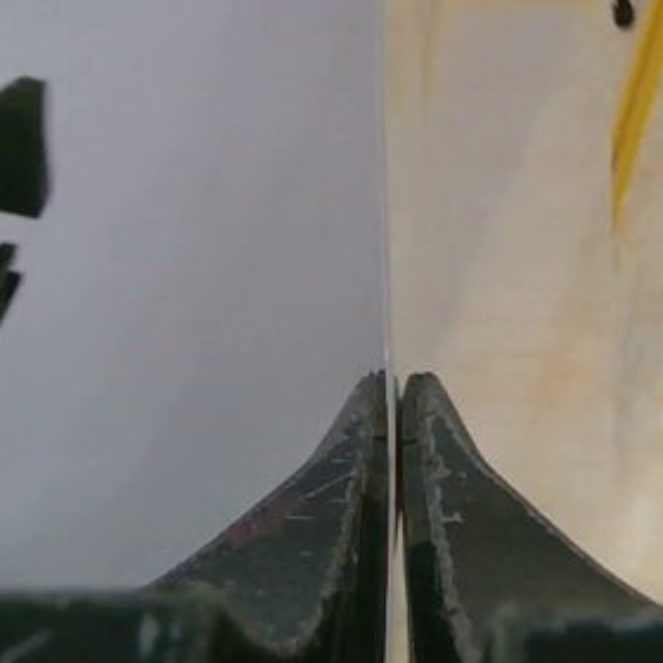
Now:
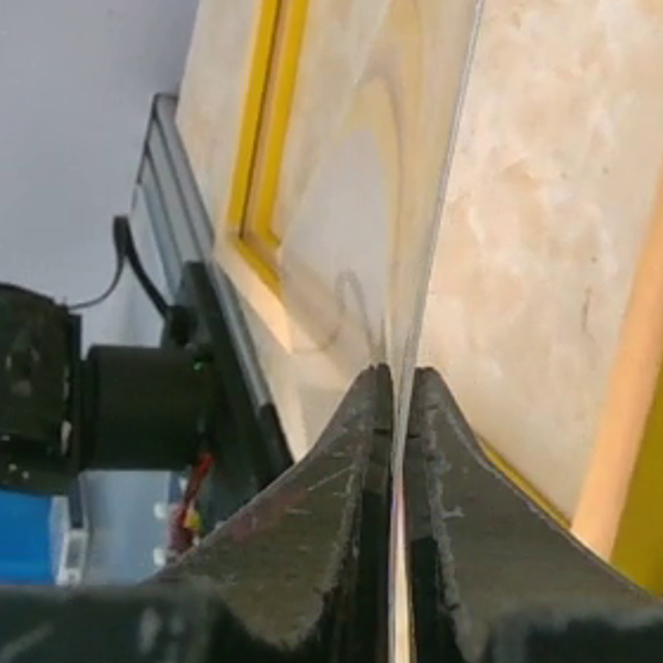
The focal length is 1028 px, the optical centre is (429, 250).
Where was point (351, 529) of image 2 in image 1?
on the gripper
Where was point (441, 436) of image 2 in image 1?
on the gripper
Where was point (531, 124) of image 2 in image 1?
out of view
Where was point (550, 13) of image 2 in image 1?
out of view
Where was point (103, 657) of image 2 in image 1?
on the gripper
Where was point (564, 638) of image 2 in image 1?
on the gripper
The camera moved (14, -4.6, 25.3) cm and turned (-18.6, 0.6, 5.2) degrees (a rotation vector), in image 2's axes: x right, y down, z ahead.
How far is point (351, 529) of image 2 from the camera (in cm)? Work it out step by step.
Match in image 1: it moves with the camera, so can't triangulate
Estimated depth ≈ 8.8 cm
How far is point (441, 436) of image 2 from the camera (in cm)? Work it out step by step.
Match in image 1: it moves with the camera, so can't triangulate
Estimated depth ≈ 11.2 cm
